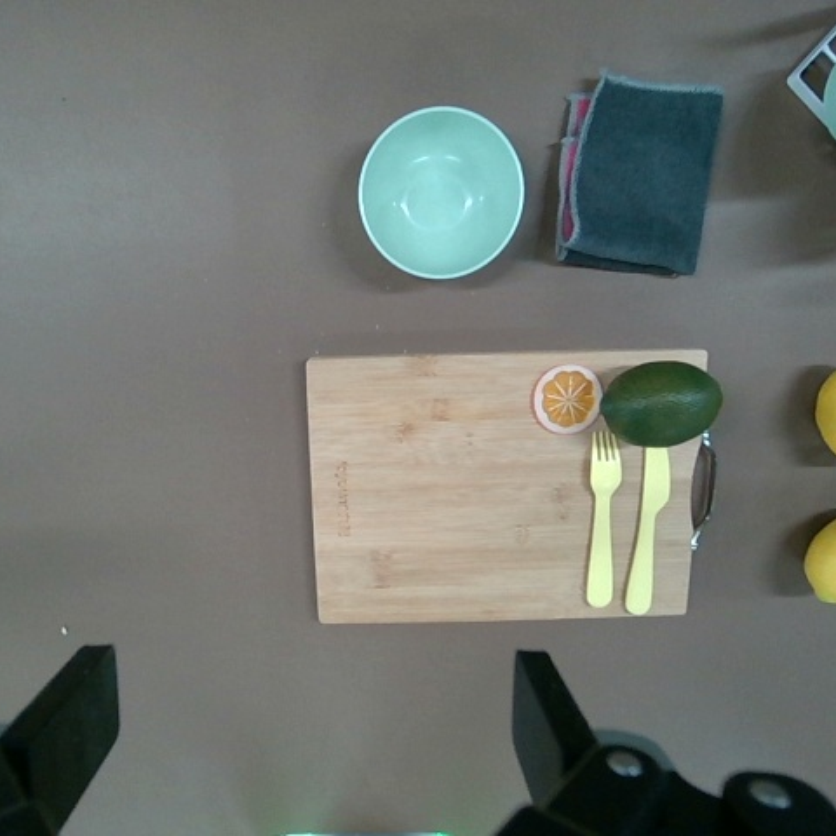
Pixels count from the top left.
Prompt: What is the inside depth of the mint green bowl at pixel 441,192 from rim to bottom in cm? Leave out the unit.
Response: 3

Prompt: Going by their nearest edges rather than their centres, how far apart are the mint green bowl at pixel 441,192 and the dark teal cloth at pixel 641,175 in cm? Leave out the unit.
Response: 4

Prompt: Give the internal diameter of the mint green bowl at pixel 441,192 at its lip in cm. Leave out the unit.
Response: 11

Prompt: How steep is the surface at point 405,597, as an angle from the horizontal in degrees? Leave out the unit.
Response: 1

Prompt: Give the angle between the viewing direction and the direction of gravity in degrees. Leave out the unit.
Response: 12

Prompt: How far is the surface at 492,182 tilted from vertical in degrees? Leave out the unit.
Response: 45

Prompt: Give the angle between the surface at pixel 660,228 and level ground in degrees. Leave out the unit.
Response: 8

